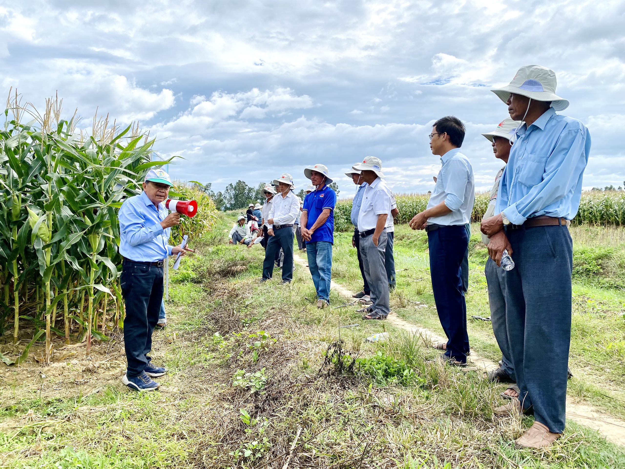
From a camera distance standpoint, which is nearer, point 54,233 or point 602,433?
point 602,433

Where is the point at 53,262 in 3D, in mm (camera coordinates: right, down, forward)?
(-2576, 280, 4035)

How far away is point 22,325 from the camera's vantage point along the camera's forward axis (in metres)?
5.04

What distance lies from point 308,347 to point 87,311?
2856 millimetres

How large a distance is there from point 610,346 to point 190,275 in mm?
7423

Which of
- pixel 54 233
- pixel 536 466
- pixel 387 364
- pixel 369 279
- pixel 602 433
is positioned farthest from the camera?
pixel 369 279

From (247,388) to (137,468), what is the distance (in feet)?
3.51

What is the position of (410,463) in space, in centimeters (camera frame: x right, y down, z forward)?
(53, 125, 222)

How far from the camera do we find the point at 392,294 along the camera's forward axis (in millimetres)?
7004

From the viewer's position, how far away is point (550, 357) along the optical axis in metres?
2.56

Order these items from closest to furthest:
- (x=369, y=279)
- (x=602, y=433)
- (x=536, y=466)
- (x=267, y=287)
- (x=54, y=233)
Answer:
(x=536, y=466)
(x=602, y=433)
(x=54, y=233)
(x=369, y=279)
(x=267, y=287)

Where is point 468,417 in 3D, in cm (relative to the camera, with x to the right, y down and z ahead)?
(109, 128, 283)

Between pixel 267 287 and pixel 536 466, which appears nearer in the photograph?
pixel 536 466

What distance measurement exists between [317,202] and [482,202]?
15.6 meters

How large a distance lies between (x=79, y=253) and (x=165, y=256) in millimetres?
1218

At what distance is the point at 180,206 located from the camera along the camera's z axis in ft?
12.4

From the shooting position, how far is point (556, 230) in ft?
8.36

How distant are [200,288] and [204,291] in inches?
9.1

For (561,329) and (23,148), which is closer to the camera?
(561,329)

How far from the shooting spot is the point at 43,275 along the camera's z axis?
405 cm

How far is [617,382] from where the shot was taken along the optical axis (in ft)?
12.2

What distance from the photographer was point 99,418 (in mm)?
3250

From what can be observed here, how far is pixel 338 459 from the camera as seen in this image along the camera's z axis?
2410 millimetres
